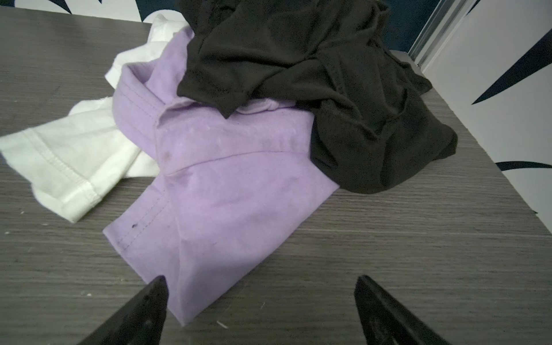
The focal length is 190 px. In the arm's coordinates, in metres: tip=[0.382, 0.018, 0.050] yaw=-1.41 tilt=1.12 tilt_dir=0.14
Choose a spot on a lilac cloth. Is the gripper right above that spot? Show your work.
Lilac cloth: at (238, 186)
Where the gripper would land: (258, 295)
Offset right in the picture ≈ -0.016 m
Offset up in the picture ≈ 0.061 m
Picture right, in the arm's axes = (cos(yaw), sin(yaw)) = (cos(-1.41), sin(-1.41)) = (0.160, -0.987)
Picture up, in the arm's axes = (-sin(yaw), cos(yaw)) = (0.987, 0.160)
Move = offset right * picture right + offset up * picture up = -0.016 * (0.160, -0.987) + 0.061 * (0.987, 0.160) = (0.058, 0.026) m
Goal = tip + move = (0.382, 0.018) + (0.058, 0.026) = (0.440, 0.044) m
Distance to move = sqrt(0.058^2 + 0.026^2) = 0.064 m
Lined up (within 0.02 m)? 0.064 >= 0.02, so no
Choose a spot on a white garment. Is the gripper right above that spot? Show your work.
White garment: at (73, 156)
Where the gripper would land: (258, 295)
Offset right in the picture ≈ -0.133 m
Offset up in the picture ≈ 0.076 m
Picture right, in the arm's axes = (cos(yaw), sin(yaw)) = (cos(-1.41), sin(-1.41)) = (0.160, -0.987)
Picture up, in the arm's axes = (-sin(yaw), cos(yaw)) = (0.987, 0.160)
Move = offset right * picture right + offset up * picture up = -0.133 * (0.160, -0.987) + 0.076 * (0.987, 0.160) = (0.054, 0.143) m
Goal = tip + move = (0.382, 0.018) + (0.054, 0.143) = (0.436, 0.161) m
Distance to move = sqrt(0.054^2 + 0.143^2) = 0.153 m
Lined up (within 0.02 m)? 0.153 >= 0.02, so no
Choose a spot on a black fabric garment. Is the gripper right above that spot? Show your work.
Black fabric garment: at (357, 104)
Where the gripper would land: (258, 295)
Offset right in the picture ≈ 0.063 m
Offset up in the picture ≈ 0.095 m
Picture right, in the arm's axes = (cos(yaw), sin(yaw)) = (cos(-1.41), sin(-1.41)) = (0.160, -0.987)
Picture up, in the arm's axes = (-sin(yaw), cos(yaw)) = (0.987, 0.160)
Move = offset right * picture right + offset up * picture up = 0.063 * (0.160, -0.987) + 0.095 * (0.987, 0.160) = (0.104, -0.047) m
Goal = tip + move = (0.382, 0.018) + (0.104, -0.047) = (0.486, -0.029) m
Distance to move = sqrt(0.104^2 + (-0.047)^2) = 0.114 m
Lined up (within 0.02 m)? 0.114 >= 0.02, so no
